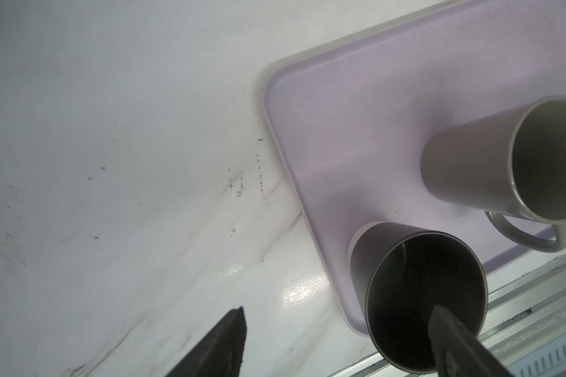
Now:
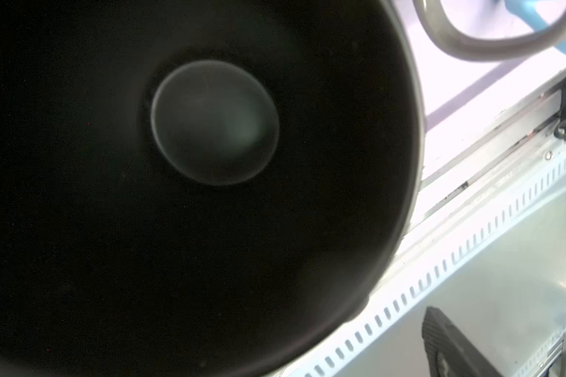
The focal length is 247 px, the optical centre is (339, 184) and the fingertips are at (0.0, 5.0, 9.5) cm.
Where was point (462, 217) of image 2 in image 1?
[528, 338]
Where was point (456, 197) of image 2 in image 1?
[521, 320]
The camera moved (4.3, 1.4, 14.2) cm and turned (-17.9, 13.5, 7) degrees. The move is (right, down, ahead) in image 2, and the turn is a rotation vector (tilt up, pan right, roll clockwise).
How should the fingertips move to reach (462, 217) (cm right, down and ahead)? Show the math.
Match in image 1: (528, 338)
Lens distortion: small, but non-square pixels can throw off triangulation
Depth ≈ 24.4 cm
Right of the camera ≈ 12.2 cm
Down from the camera ≈ 3.0 cm
From the fingertips = (right, down, depth) - fingertips = (12.2, 3.0, 24.4) - (0.0, 5.0, 9.5) = (12.2, -2.0, 14.9) cm
Between the fingers? no
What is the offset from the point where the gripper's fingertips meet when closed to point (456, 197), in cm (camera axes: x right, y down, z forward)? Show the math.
Match in image 1: (521, 320)
Lens distortion: small, but non-square pixels can throw off triangulation
Depth ≈ 23.3 cm
Right of the camera = (x - centre x) · depth / focal length = (456 - 339) · 23.3 / 247 = 11.0 cm
Down from the camera = (y - centre y) · depth / focal length = (197 - 184) · 23.3 / 247 = 1.2 cm
From the fingertips = (right, down, depth) - fingertips = (11.0, 1.2, 23.3) - (0.0, 5.0, 9.5) = (11.0, -3.8, 13.8) cm
Between the fingers? no
